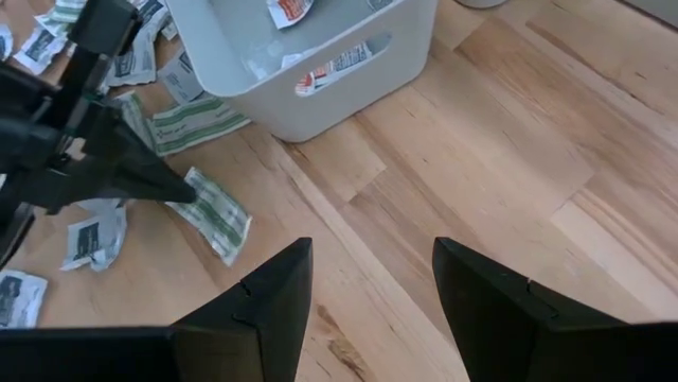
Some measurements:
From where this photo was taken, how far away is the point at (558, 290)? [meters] Somewhere near 0.184m.
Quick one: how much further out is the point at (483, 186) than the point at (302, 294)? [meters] I'd say 0.118m.
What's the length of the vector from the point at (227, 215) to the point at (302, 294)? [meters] Around 0.166m.
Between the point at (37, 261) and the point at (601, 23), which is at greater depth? That's the point at (37, 261).
